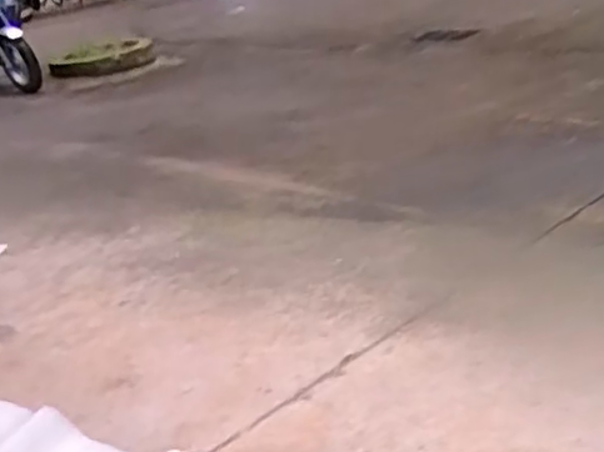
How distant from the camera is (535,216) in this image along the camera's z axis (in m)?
1.93

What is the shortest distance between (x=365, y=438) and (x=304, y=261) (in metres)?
0.78

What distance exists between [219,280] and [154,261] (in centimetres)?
22.2

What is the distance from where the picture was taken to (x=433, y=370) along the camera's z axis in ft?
4.43

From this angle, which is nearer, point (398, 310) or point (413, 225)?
point (398, 310)

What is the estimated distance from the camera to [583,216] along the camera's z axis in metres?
1.95

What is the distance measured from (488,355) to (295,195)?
1200 mm

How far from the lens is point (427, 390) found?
1.29 metres

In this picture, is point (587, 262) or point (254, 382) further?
point (587, 262)

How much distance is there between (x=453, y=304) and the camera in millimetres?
1543

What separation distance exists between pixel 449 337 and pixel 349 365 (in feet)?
0.67

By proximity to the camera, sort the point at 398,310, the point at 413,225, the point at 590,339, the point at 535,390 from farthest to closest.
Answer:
the point at 413,225 > the point at 398,310 > the point at 590,339 > the point at 535,390

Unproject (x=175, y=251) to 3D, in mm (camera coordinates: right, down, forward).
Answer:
(-354, 73, 2105)

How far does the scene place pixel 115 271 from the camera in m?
2.04

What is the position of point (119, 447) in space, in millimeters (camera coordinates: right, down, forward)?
(-310, 379, 1265)

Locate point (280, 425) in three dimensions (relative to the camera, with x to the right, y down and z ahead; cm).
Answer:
(-3.7, 34.7, 127.5)

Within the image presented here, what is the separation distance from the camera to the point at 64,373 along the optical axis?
61.81 inches

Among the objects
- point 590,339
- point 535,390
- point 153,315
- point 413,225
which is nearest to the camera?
point 535,390

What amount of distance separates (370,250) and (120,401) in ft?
2.48

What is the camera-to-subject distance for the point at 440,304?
155.8 cm

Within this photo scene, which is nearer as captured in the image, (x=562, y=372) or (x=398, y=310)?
(x=562, y=372)

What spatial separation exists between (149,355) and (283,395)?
0.37 meters

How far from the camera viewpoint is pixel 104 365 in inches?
61.97
